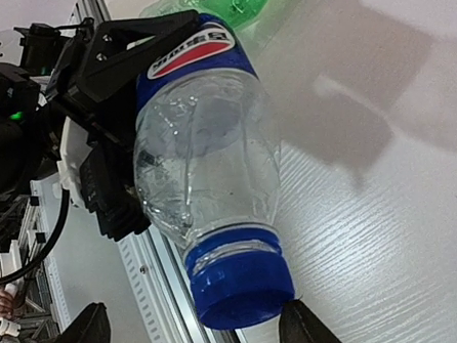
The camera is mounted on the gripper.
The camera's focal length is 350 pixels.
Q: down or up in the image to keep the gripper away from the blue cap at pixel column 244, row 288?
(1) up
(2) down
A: (2) down
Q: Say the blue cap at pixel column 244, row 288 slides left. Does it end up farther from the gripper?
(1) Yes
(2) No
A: (2) No
